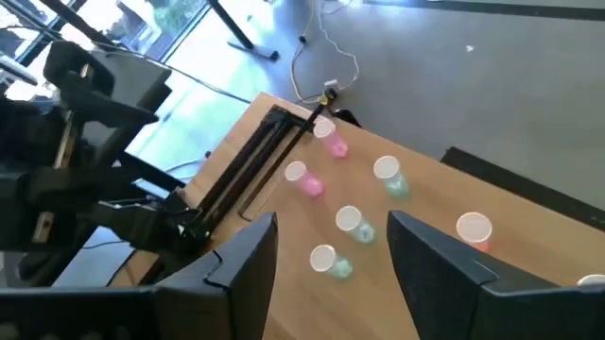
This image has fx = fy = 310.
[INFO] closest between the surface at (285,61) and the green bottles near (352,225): The green bottles near (352,225)
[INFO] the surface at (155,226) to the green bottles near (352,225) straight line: 44.6 cm
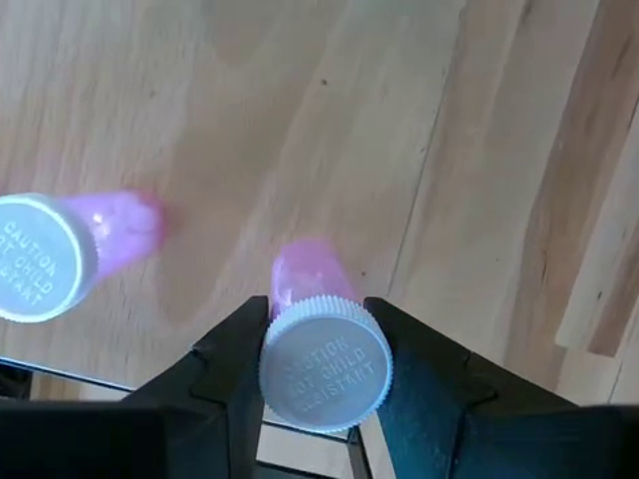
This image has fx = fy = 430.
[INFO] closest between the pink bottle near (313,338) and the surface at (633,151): The pink bottle near (313,338)
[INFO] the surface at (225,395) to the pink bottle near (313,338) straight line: 2.3 cm
